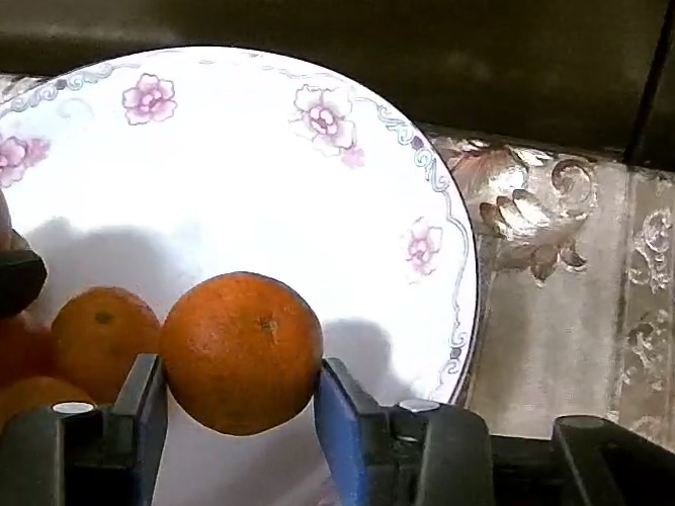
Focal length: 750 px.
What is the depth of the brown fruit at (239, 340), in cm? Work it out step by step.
Actual size ~ 3.0 cm
Edges: (218, 276), (269, 429)
Size in pixels = sqrt((269 - 218)**2 + (429 - 276)**2) = 161 px
Distance = focal length * actual size / size in pixels = 750 * 3.0 / 161 = 14.0 cm
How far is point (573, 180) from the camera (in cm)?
22.1
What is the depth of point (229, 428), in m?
0.13
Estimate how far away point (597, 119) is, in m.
0.23
